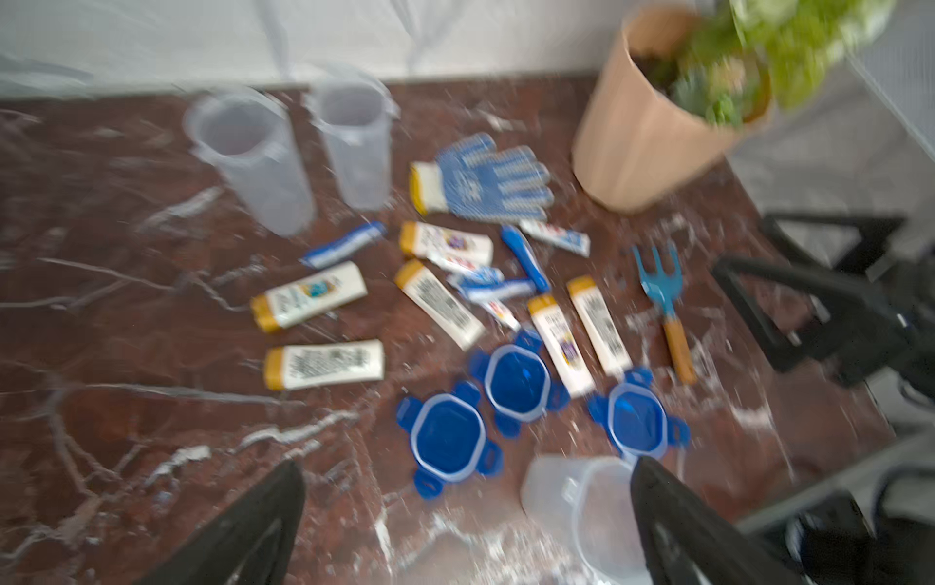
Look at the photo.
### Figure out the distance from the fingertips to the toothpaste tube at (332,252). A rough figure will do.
Approximately 37 cm.

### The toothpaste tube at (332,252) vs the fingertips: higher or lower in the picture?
Higher.

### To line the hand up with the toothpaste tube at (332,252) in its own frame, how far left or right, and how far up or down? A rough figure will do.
Left 17 cm, down 6 cm.

